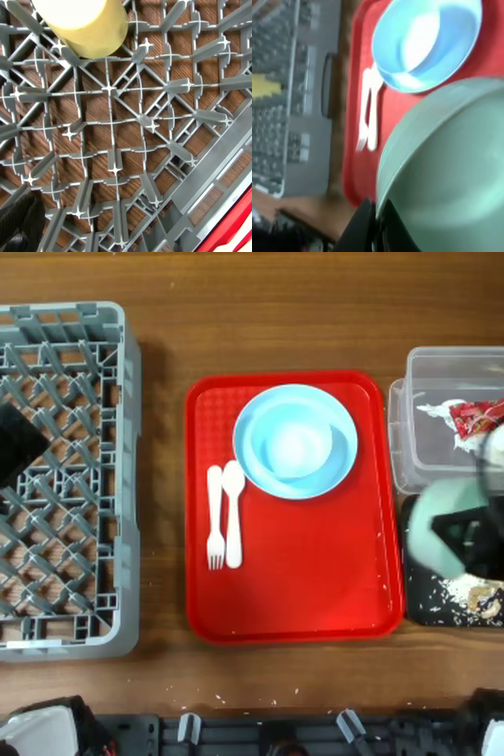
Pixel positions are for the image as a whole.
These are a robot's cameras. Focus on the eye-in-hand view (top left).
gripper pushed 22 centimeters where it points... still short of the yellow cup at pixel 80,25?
No

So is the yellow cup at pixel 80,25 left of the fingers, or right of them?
Left

